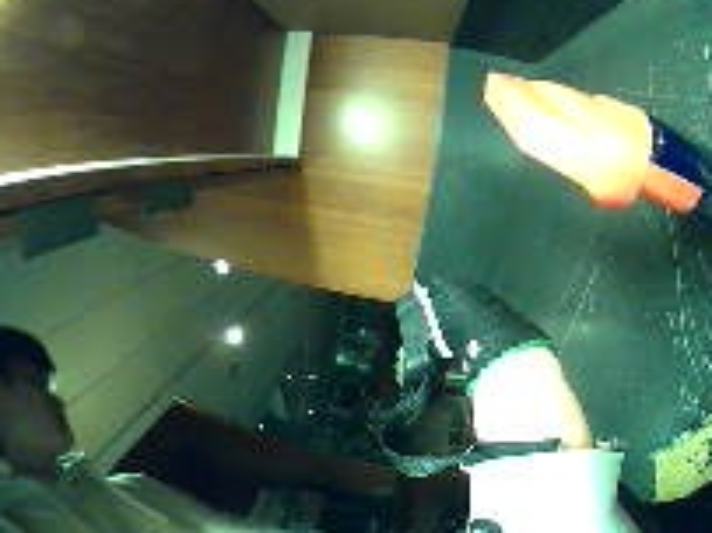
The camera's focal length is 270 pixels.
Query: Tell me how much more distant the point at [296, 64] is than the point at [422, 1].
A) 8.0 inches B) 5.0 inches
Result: A
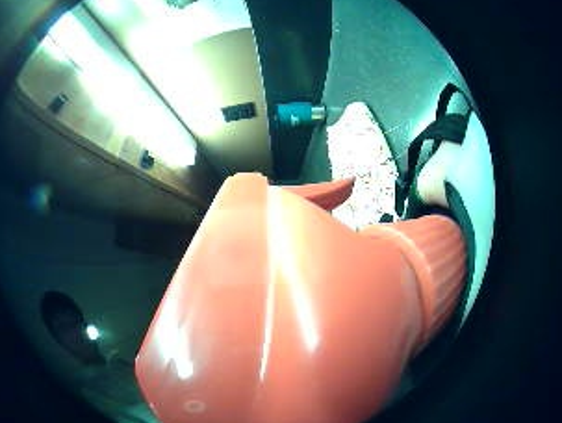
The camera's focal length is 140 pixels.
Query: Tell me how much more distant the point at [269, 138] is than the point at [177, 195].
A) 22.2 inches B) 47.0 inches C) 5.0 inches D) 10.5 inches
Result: D
